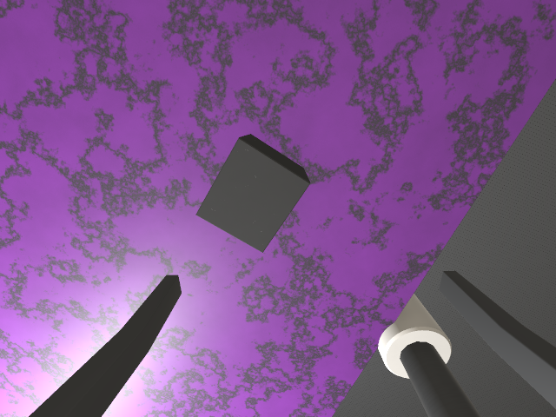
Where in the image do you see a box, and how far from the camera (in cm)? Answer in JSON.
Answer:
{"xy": [254, 192], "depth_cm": 21.1}

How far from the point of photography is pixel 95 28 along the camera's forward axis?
0.243 meters

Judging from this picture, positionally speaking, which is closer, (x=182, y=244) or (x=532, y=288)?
(x=182, y=244)

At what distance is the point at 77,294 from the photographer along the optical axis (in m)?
0.341

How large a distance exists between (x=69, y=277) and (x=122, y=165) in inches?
6.99

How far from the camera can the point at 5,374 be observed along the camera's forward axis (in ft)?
1.285

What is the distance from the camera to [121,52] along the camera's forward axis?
25.0 centimetres

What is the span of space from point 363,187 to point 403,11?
16.7cm

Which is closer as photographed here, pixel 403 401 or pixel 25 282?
pixel 25 282

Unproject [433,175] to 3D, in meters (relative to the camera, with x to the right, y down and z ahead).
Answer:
(0.172, -0.036, 0.281)

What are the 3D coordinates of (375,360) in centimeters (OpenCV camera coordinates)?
(59.4, 92.1, 154.1)

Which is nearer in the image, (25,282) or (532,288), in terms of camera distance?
(25,282)

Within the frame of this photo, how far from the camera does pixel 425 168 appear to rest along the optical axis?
27.9cm

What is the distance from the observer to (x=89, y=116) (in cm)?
26.9

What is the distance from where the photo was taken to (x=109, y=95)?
262mm

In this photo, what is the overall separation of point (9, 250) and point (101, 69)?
26.1 centimetres

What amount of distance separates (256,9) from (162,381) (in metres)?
0.501

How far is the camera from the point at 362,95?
0.257 meters
